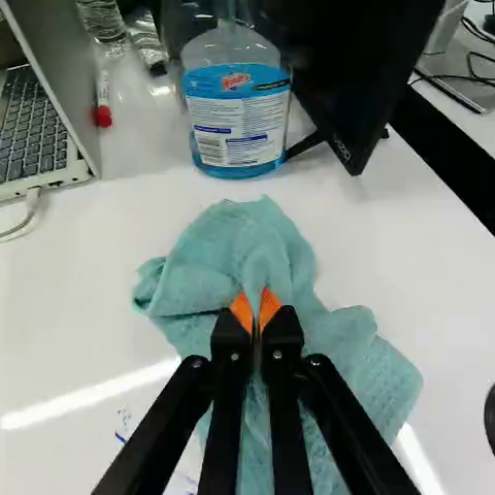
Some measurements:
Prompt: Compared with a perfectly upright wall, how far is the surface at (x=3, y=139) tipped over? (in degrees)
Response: 88

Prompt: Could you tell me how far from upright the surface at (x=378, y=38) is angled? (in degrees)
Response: 3

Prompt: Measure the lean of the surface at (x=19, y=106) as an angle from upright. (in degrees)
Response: 88

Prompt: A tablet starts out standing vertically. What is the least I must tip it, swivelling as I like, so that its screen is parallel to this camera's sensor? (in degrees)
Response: 60

